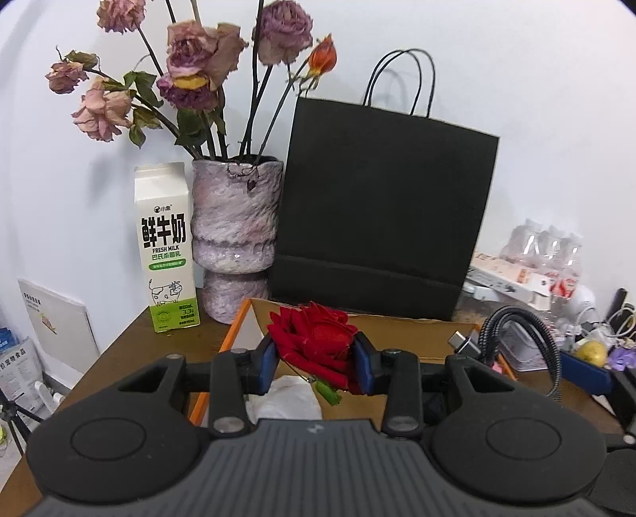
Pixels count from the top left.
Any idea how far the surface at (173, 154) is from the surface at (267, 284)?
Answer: About 28.6 centimetres apart.
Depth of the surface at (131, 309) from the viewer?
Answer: The depth is 59.8 centimetres.
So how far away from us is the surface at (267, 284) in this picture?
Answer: It's roughly 42.6 centimetres from the lens.
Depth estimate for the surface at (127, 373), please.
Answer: The surface at (127, 373) sits about 29.9 centimetres away.
